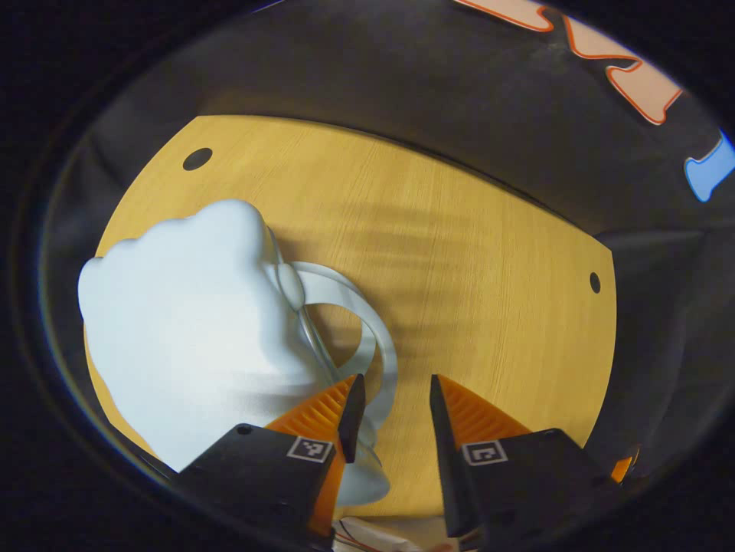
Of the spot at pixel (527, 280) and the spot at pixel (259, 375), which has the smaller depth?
the spot at pixel (259, 375)
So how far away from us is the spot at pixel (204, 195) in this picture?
0.298 m
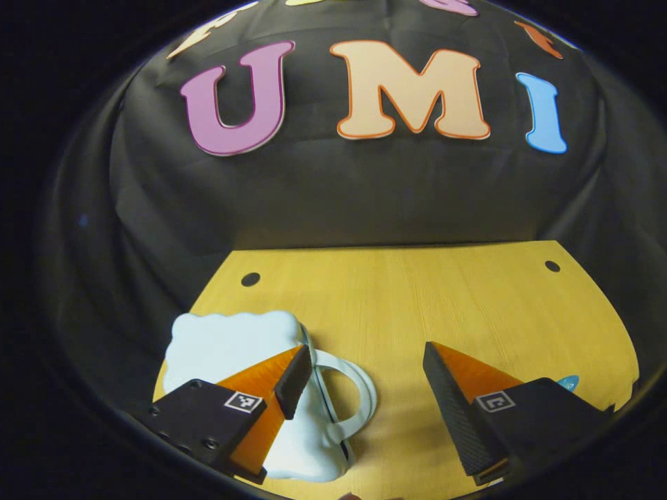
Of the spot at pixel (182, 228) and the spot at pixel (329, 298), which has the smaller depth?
the spot at pixel (329, 298)
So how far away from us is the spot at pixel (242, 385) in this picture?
0.085 m
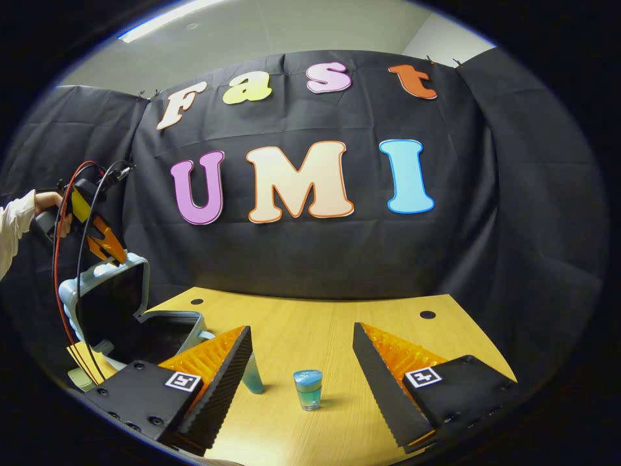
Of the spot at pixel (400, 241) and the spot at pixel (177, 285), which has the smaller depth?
the spot at pixel (400, 241)
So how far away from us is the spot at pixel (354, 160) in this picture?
0.670 m
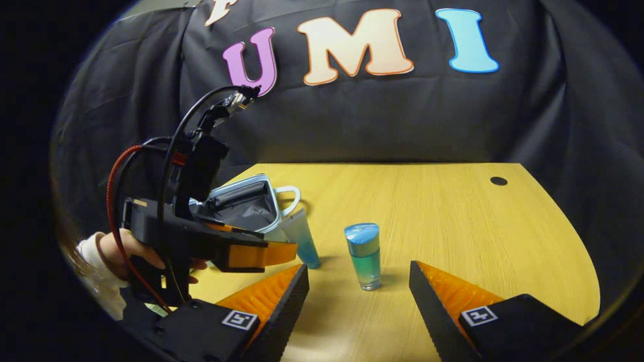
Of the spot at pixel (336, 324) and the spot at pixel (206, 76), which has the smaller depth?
the spot at pixel (336, 324)
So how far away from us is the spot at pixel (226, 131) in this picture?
0.864 m
